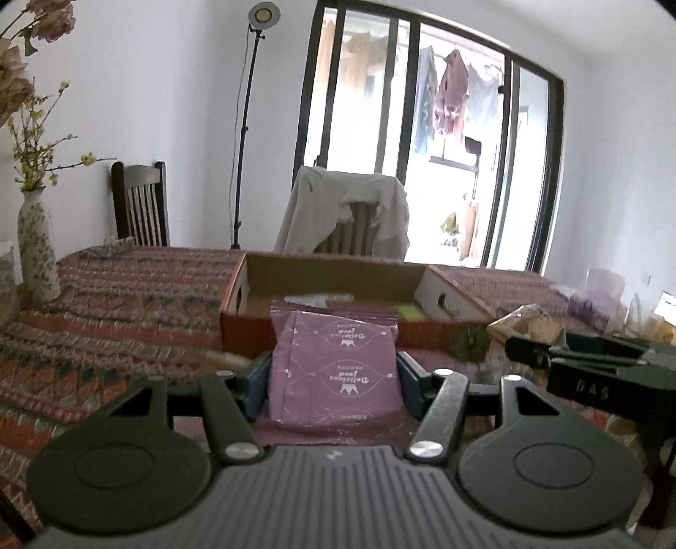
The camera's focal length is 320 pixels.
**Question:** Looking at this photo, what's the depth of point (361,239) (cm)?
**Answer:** Its depth is about 135.7 centimetres.

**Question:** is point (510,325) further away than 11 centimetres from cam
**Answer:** Yes

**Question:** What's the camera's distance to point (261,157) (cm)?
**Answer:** Approximately 185.6 centimetres.

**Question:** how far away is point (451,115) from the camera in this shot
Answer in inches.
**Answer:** 110.5 inches, roughly.

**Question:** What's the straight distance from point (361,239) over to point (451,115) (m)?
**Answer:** Around 2.383 metres, point to point.

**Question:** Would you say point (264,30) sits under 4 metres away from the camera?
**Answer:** Yes

